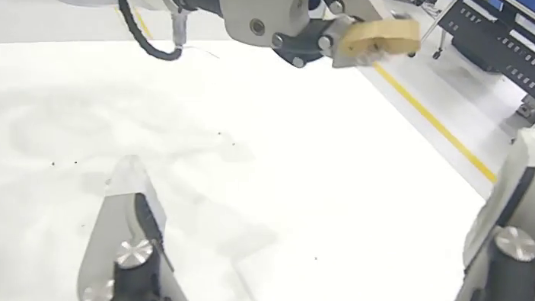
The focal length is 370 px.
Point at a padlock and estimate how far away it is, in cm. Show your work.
Pixel: (383, 36)
Endpoints: (342, 38), (419, 34)
Apparent span = √((419 − 342)² + (38 − 34)²) = 77 px
Physical span ≈ 4.7 cm
Depth = focal length × physical span / apparent span = 370 × 4.7 / 77 = 22.6 cm
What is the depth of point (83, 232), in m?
0.319
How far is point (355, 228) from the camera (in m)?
0.436
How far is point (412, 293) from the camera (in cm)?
39.5
